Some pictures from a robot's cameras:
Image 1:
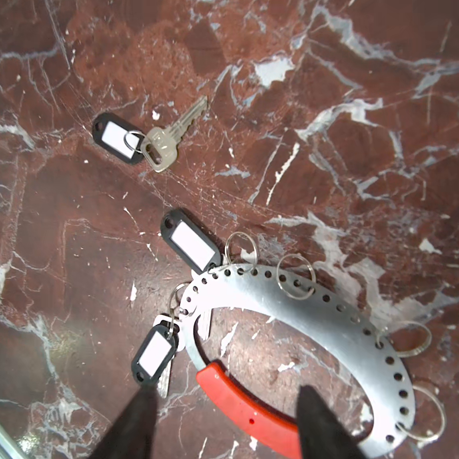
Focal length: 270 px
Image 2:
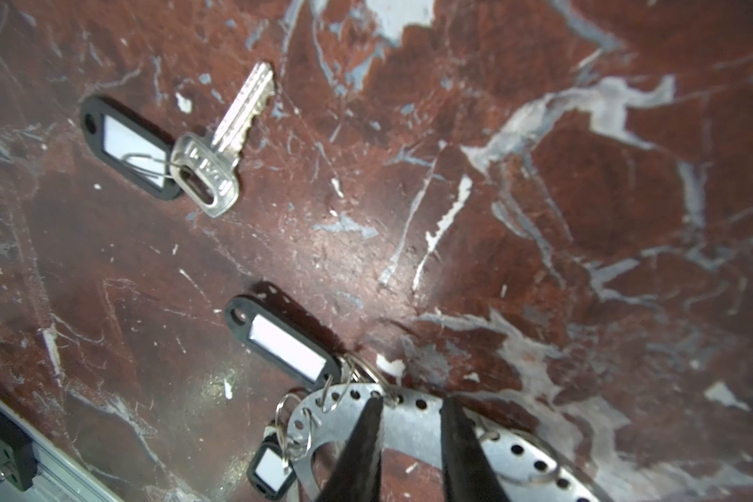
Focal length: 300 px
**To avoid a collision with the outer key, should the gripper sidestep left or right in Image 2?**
Right

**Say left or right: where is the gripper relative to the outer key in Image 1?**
Right

